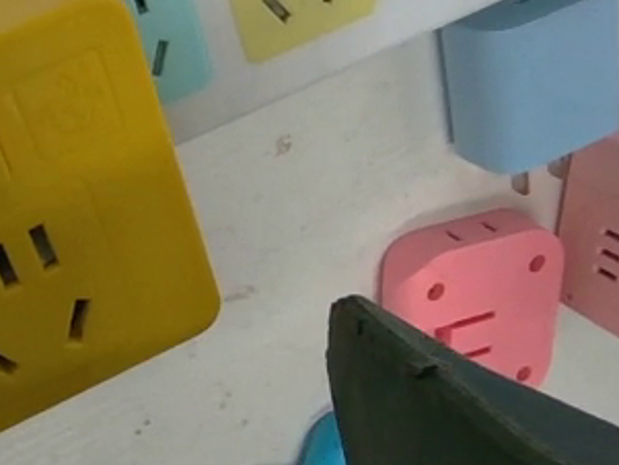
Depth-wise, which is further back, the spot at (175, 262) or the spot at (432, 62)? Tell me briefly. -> The spot at (432, 62), I'd say.
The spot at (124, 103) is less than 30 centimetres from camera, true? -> Yes
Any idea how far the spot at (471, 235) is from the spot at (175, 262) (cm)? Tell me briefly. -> Best guess: 16 centimetres.
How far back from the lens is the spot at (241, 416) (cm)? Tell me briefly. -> Around 28 centimetres.
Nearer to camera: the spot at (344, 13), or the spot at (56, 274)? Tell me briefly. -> The spot at (56, 274) is closer to the camera.
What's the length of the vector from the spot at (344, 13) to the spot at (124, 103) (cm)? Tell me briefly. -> About 10 centimetres.
